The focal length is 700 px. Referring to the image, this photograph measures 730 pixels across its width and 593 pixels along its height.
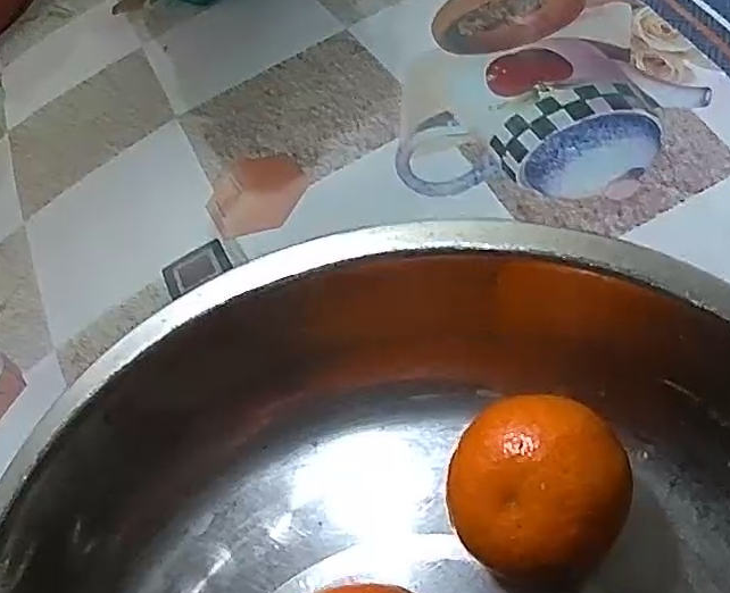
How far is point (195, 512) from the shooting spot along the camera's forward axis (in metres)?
0.163

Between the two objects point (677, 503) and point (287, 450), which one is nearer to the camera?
point (677, 503)

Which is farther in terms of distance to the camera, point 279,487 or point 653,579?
point 279,487

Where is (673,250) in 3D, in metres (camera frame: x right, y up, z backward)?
(0.078, 0.014, -0.166)

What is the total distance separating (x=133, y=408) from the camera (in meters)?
0.156

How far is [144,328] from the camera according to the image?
0.515 feet

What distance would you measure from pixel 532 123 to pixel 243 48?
0.373 ft

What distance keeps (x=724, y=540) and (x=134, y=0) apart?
31.0cm

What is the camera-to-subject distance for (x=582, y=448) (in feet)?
0.391

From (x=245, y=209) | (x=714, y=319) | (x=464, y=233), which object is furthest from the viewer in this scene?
(x=245, y=209)

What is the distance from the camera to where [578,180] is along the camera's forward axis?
0.183 metres

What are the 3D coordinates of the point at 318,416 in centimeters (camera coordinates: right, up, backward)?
(-1.1, -2.8, -16.4)

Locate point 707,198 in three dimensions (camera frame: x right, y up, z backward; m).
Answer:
(0.091, 0.030, -0.171)

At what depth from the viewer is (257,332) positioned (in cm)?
15.7

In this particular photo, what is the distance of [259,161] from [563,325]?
4.43 inches

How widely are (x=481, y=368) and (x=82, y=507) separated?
0.101m

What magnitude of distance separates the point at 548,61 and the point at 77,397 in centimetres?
16.6

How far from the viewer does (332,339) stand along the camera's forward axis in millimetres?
159

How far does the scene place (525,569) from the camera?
0.392 ft

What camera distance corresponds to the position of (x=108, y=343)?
19.8cm

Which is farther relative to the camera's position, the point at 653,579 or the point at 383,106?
the point at 383,106

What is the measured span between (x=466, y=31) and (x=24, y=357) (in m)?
0.178

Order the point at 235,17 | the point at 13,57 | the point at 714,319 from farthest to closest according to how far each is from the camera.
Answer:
the point at 13,57
the point at 235,17
the point at 714,319
